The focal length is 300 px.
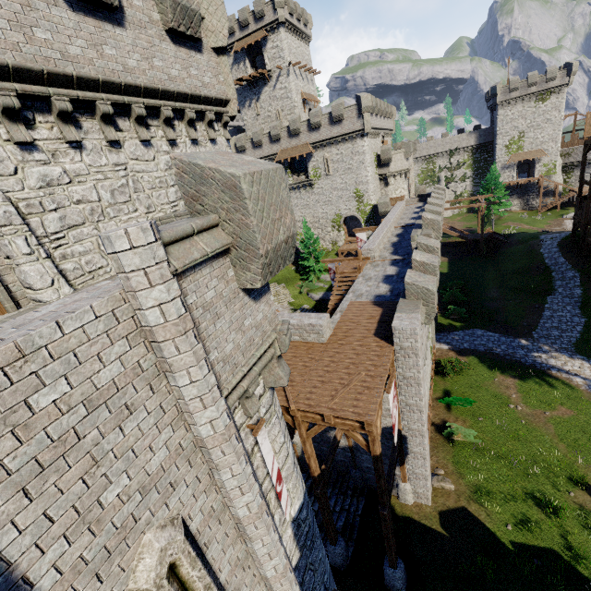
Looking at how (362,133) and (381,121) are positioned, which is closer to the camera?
(362,133)

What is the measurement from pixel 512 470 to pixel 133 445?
20.0 meters

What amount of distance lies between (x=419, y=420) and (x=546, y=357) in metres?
17.2

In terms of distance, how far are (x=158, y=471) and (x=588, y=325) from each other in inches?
1321

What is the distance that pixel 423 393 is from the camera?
1262 cm

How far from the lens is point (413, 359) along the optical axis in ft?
39.4

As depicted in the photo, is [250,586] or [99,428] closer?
[99,428]

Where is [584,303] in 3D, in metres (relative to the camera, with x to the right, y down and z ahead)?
(26.05, 0.71, 26.67)

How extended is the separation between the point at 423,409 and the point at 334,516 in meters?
7.75

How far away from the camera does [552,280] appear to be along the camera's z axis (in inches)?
1193

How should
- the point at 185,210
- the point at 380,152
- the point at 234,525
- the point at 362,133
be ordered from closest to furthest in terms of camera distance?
the point at 234,525, the point at 185,210, the point at 362,133, the point at 380,152

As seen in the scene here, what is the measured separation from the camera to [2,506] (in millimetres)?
2709

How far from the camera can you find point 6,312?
6133 mm

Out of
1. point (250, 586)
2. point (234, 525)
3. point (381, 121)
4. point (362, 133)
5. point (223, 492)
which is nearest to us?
point (223, 492)

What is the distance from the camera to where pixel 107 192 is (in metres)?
7.54

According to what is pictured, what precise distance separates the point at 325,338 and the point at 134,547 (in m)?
10.4

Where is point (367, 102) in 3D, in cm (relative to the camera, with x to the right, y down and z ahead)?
(856, -2283, 3488)

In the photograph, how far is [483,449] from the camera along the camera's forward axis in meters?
17.6

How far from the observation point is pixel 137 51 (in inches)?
311

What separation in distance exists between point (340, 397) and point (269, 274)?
670cm

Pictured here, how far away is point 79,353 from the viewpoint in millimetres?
3291

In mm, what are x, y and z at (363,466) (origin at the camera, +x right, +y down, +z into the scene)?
(3736, 9429, 16266)

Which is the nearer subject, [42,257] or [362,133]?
[42,257]
